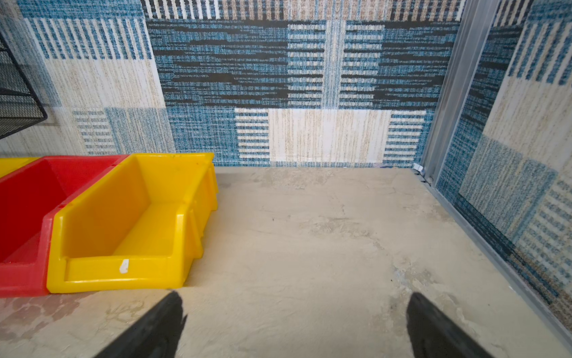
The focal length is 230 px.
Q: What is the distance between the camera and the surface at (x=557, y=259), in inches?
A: 9.9 in.
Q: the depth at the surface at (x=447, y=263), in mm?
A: 275 mm.
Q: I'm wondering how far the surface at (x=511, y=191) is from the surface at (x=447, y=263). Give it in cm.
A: 14.9 cm.
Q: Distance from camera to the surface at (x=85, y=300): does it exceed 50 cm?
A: No.
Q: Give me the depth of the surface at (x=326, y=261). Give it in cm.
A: 28.3 cm.
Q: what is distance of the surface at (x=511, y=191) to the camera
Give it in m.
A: 0.310 m.
